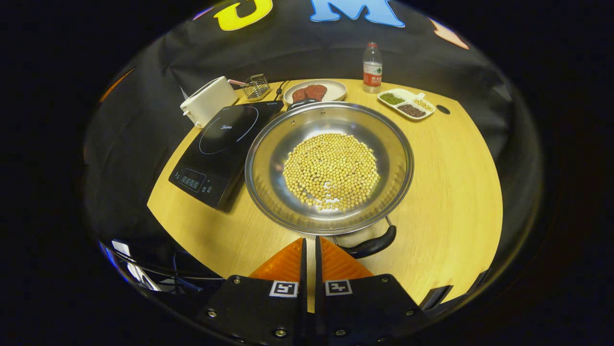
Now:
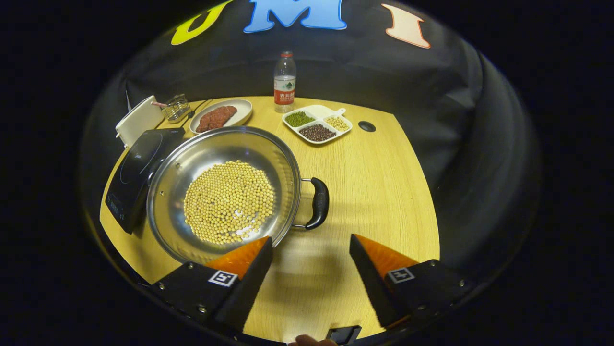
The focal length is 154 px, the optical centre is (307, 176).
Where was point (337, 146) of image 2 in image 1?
[428, 123]
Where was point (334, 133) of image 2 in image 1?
[424, 112]
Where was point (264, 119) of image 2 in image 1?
[359, 97]
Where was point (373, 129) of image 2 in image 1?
[448, 112]
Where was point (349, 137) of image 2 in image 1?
[434, 117]
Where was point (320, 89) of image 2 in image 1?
[397, 75]
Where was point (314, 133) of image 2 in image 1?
[409, 111]
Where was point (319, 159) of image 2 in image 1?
[419, 133]
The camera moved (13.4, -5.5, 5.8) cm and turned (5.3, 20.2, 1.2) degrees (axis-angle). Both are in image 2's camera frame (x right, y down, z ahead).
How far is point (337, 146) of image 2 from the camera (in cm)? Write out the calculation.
Same point in image 1: (428, 123)
Lens distortion: too large to triangulate
Estimated depth ~ 35.8 cm
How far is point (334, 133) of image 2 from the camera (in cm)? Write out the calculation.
Same point in image 1: (424, 112)
Lens distortion: too large to triangulate
Estimated depth ~ 36.3 cm
